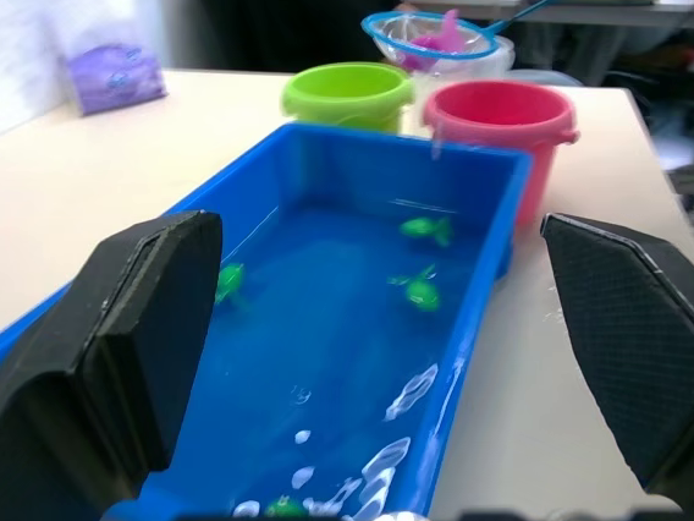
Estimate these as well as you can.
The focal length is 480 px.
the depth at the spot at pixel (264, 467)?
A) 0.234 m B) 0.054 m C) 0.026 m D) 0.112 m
A) 0.234 m
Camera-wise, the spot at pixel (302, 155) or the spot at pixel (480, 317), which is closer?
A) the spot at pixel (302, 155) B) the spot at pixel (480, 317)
B) the spot at pixel (480, 317)
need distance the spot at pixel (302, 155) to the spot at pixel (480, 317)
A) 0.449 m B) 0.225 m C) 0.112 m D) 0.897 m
B) 0.225 m
